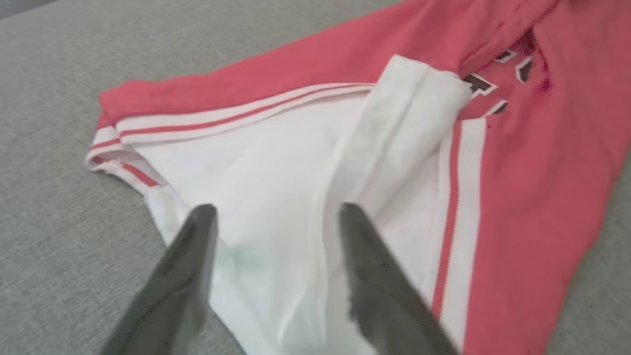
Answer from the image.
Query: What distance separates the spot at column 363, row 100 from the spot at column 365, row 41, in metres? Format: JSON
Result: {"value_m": 0.043}
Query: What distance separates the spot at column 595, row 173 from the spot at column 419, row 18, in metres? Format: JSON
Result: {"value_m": 0.120}
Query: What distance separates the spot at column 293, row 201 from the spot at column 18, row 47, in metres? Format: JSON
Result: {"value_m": 0.209}
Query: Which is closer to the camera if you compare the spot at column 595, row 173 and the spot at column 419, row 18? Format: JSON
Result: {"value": "spot at column 595, row 173"}
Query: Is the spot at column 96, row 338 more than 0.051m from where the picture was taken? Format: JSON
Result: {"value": true}
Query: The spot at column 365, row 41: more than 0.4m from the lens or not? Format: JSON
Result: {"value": false}
